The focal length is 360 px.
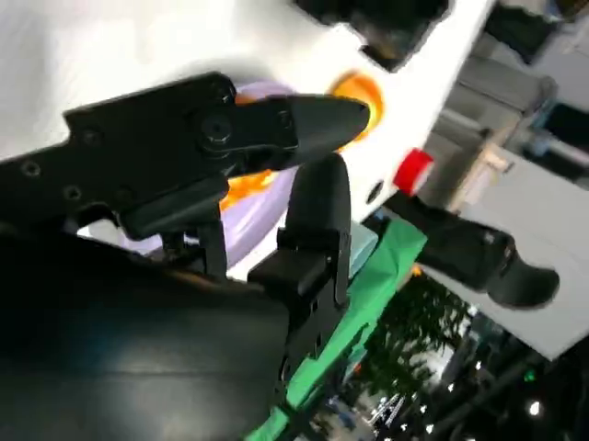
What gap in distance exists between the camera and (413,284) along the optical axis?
412.0cm

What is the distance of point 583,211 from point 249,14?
7.233ft

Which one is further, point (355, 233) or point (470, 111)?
point (470, 111)

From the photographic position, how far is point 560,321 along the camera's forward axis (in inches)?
83.75

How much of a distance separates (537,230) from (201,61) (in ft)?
7.426

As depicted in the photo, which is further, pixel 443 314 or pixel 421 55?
pixel 443 314

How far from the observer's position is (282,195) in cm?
38.6

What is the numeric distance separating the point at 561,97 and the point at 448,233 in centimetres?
165.5

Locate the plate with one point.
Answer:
[266,215]

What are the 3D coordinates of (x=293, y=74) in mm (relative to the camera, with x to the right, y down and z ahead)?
(-1, -130, 313)

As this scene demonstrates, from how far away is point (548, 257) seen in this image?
2015 mm

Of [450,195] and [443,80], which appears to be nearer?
[443,80]

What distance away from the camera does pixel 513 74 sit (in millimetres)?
2107

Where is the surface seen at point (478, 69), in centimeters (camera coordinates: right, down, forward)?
(110.7, -93.6, 215.6)

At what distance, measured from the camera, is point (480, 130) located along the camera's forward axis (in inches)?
72.31

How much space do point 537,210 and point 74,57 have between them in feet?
7.515

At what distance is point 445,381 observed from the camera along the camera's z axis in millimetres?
4595

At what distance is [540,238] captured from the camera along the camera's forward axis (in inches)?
78.75
